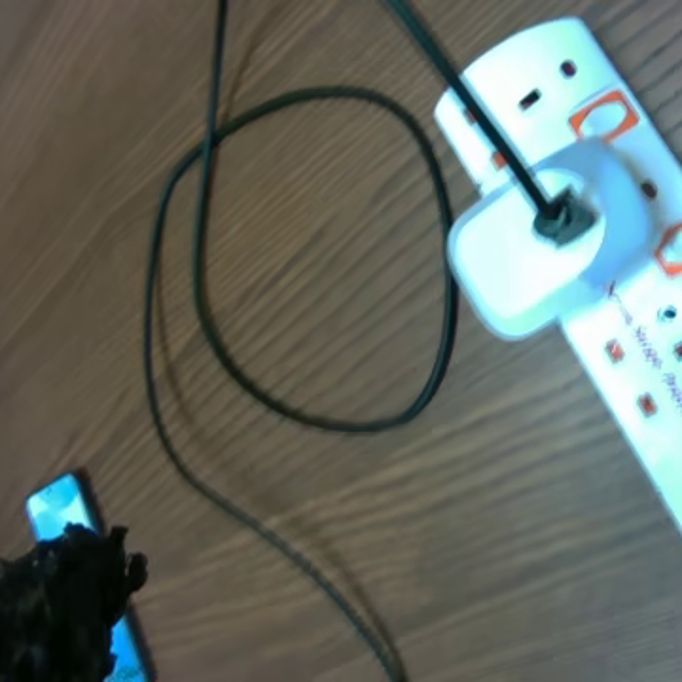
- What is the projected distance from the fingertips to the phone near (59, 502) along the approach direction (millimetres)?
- ~277 mm
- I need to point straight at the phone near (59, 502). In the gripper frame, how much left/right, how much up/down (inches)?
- 10.5 in to the left, then 8.6 in down
